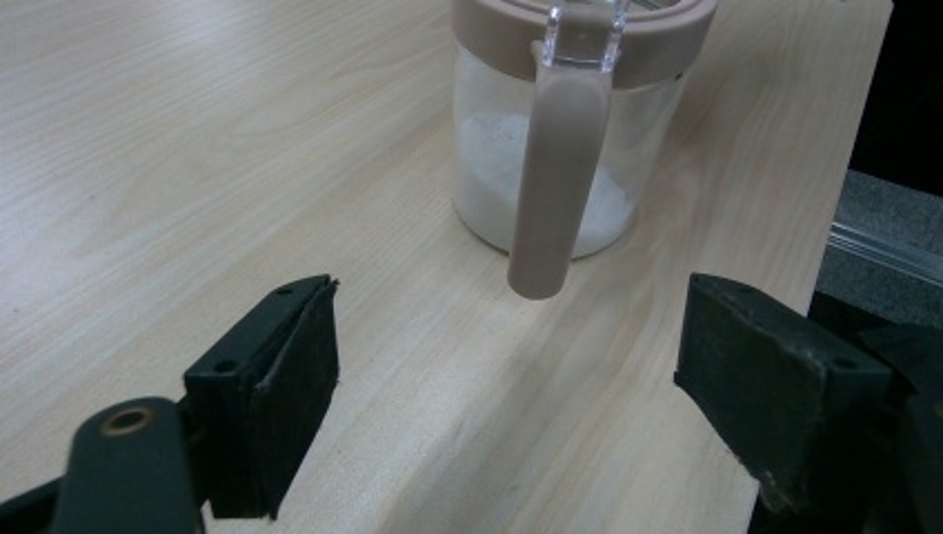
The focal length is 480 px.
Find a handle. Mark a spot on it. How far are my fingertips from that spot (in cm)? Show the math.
Where the fingertips would meet: at (512, 299), depth ≈ 11.4 cm
Handle: at (554, 181), depth ≈ 12.3 cm
Ahead = object depth - fingertip depth = 12.3 - 11.4 = 0.9 cm
Right of the fingertips ≈ 1.2 cm
Down from the fingertips ≈ -2.9 cm
Straight-line distance = sqrt(ahead^2 + right^2 + down^2) = sqrt(0.9^2 + 1.2^2 + (-2.9)^2) = 3.3 cm
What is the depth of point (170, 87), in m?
0.263
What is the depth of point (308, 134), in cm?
24.0
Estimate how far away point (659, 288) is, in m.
0.187
